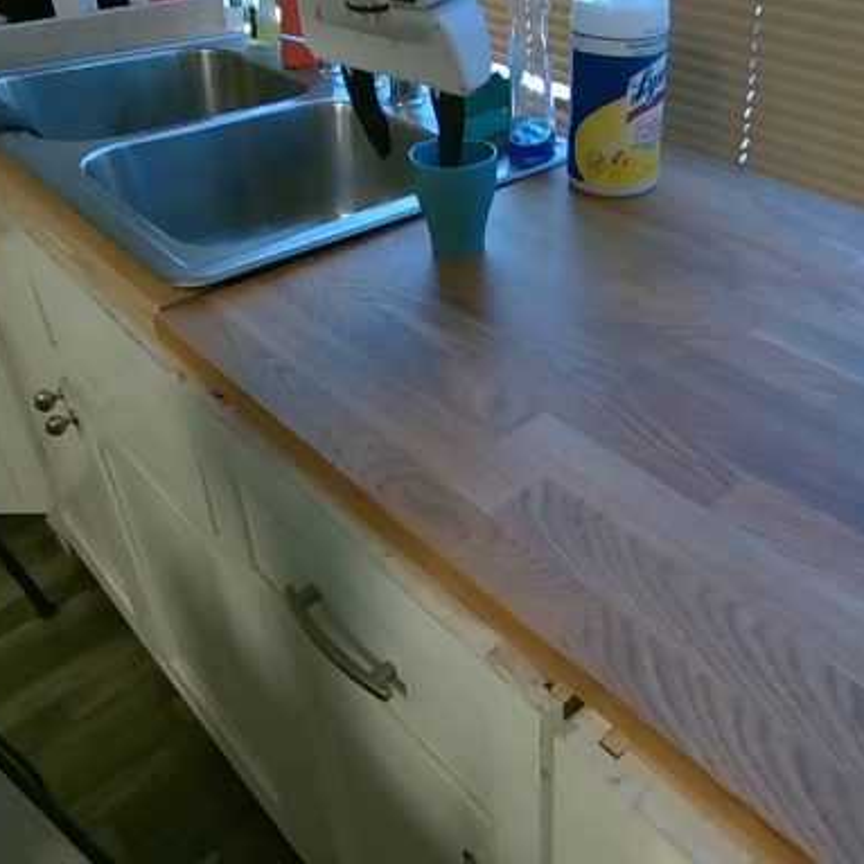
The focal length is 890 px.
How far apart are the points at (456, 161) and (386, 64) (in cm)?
10.6
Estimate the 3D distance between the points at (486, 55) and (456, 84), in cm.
3.4
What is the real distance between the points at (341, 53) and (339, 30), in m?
0.022
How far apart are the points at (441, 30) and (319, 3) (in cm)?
15.0
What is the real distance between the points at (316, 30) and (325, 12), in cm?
2.4
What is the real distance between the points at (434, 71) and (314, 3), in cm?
13.8
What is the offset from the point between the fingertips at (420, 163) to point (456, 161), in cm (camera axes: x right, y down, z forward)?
3.8, 0.4, -3.4
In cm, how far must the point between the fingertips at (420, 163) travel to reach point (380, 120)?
5.5
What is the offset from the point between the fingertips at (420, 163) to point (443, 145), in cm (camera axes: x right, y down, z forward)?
2.8, -0.6, -5.5
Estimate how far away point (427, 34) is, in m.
0.721
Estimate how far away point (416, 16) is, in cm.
69.9
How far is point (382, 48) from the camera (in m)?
0.760
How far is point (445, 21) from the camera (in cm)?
69.0
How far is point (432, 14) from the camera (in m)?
0.690
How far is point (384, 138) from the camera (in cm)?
86.0
